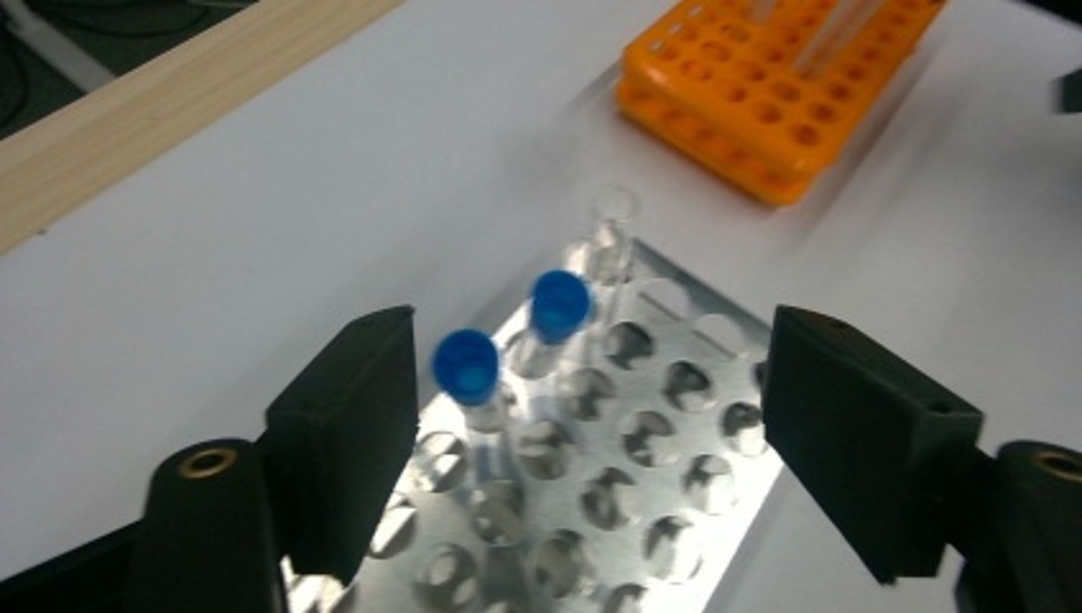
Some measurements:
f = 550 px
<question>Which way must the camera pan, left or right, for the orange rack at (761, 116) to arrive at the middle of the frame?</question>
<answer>Right</answer>
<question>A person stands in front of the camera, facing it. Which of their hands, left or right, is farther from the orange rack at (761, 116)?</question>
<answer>Right</answer>
